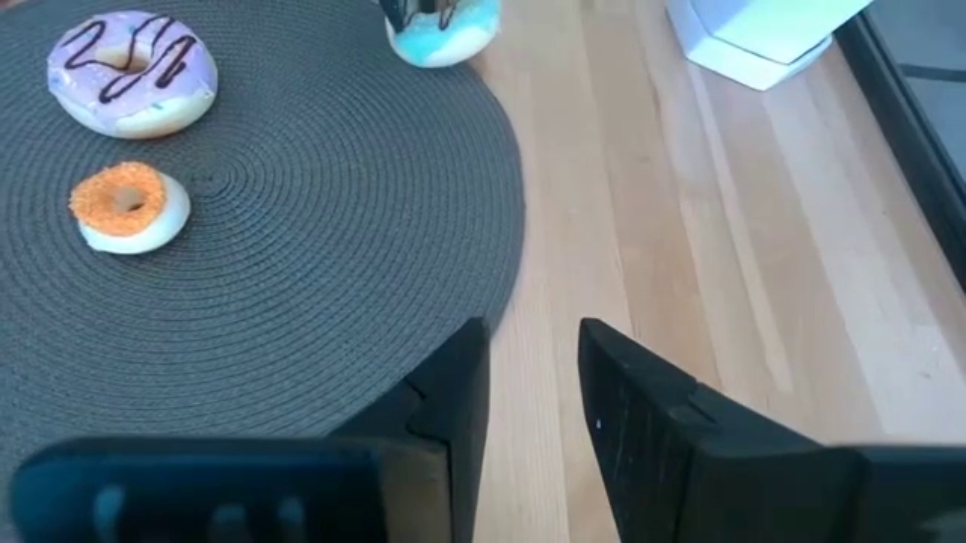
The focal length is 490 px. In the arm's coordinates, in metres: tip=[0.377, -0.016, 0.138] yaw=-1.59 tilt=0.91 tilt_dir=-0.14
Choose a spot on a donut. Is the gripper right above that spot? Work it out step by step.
Donut: pixel (132, 74)
Where the gripper would land: (458, 465)
Error right in the image ≈ -0.193 m
Error up in the image ≈ 0.193 m
Image right, in the arm's axes = (cos(yaw), sin(yaw)) = (cos(-1.59), sin(-1.59)) = (-0.019, -1.000)
Image up, in the arm's axes = (-sin(yaw), cos(yaw)) = (1.000, -0.019)
Move = error right · image right + error up · image up = -0.193 · (-0.019, -1.000) + 0.193 · (1.000, -0.019) = (0.197, 0.189) m
Goal = tip + move = (0.377, -0.016) + (0.197, 0.189) = (0.574, 0.173) m
Length of the move = √(0.197² + 0.189²) = 0.273 m
Lined up (within 0.02 m)? 0.273 ≥ 0.02, so no
